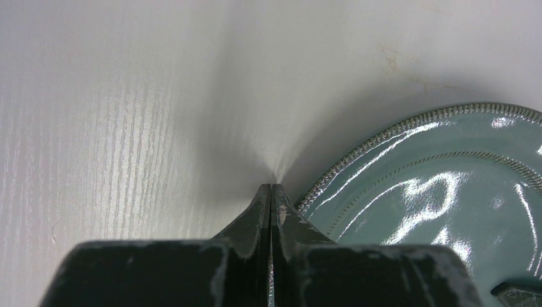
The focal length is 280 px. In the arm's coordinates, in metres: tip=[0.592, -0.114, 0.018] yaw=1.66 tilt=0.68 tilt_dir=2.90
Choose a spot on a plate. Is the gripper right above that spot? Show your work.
Plate: at (437, 183)
Spot straight below the gripper: (270, 187)
Error right in the image ≈ 0.099 m
Error up in the image ≈ -0.003 m
Image right, in the arm's axes = (cos(yaw), sin(yaw)) = (cos(1.66), sin(1.66)) = (-0.089, 0.996)
Image up, in the arm's axes = (-sin(yaw), cos(yaw)) = (-0.996, -0.089)
Move = error right × image right + error up × image up = 0.099 × (-0.089, 0.996) + (-0.003) × (-0.996, -0.089) = (-0.006, 0.099) m
Target = tip + move = (0.592, -0.114) + (-0.006, 0.099) = (0.586, -0.015) m
Distance to move = √((-0.006)² + 0.099²) = 0.099 m
Lined up (within 0.02 m)? 0.099 ≥ 0.02, so no
